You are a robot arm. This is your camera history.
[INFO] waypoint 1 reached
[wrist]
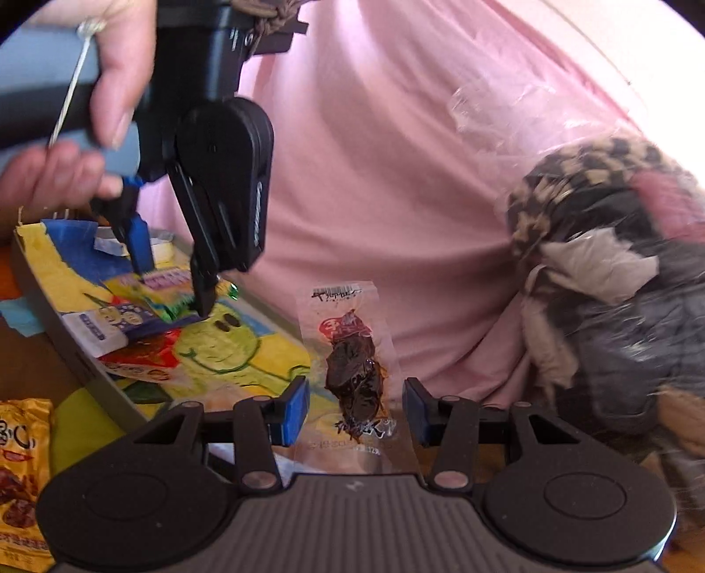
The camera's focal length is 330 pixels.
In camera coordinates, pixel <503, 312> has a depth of 490 mm.
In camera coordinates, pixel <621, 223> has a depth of 221 mm.
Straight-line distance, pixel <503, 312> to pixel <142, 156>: 510 mm.
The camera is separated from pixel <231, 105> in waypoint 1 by 103 mm.
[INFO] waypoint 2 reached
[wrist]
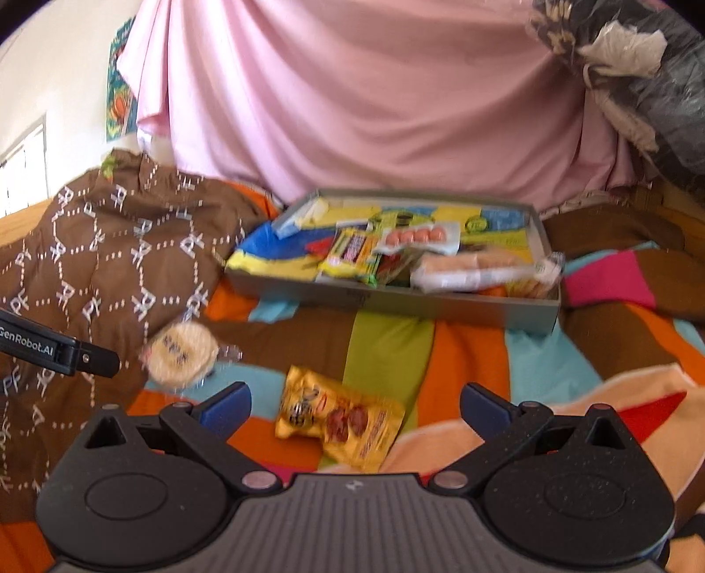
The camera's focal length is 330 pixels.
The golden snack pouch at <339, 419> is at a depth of 244 mm.
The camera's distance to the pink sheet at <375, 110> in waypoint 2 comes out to 457 mm.
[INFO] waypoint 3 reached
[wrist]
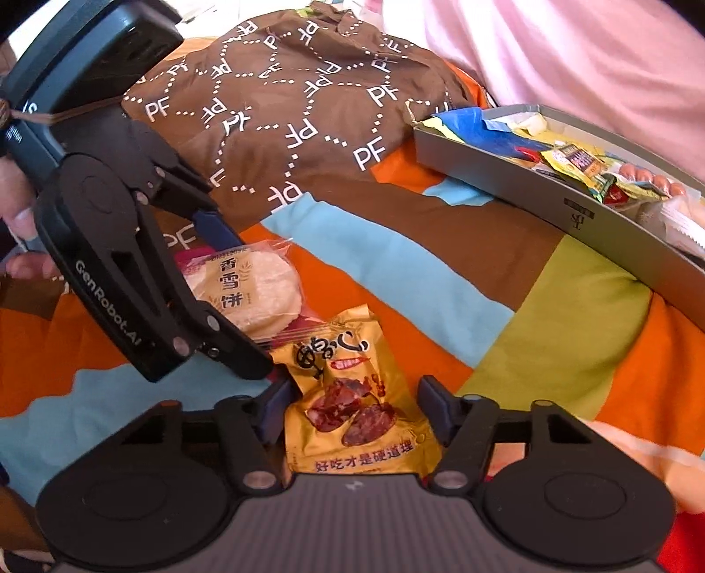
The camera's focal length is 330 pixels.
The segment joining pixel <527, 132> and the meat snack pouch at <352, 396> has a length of 390 mm.
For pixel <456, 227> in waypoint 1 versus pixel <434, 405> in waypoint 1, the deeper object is pixel <456, 227> in waypoint 1.
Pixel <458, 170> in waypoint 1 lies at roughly 459 mm from the camera.
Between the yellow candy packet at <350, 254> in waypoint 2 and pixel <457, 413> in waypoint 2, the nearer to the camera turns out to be pixel <457, 413> in waypoint 2.
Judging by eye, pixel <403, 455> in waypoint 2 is 218 mm from the camera.
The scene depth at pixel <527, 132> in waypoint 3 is 329 mm.
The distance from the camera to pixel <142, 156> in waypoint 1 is 111 mm.
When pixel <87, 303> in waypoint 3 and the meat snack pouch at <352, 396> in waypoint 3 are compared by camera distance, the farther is the meat snack pouch at <352, 396> in waypoint 3.
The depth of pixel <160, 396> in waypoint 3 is 130 mm.
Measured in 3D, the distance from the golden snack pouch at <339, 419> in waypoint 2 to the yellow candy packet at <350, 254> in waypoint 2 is 162 mm.
